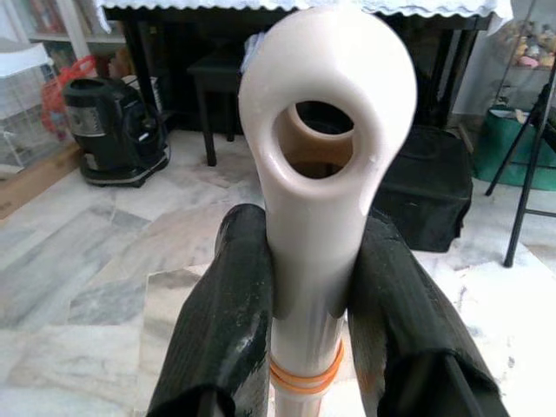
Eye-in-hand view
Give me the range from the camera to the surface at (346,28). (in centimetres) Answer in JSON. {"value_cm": 7.7}
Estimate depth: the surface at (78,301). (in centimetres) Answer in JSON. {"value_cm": 100.8}
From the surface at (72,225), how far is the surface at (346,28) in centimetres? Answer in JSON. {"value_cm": 143.1}
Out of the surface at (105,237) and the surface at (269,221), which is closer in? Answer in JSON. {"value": "surface at (269,221)"}
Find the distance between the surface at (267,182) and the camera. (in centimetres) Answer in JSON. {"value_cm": 6.6}
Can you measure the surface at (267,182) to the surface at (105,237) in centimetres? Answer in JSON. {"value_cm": 131.2}
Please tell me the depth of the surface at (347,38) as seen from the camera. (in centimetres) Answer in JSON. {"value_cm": 7.7}
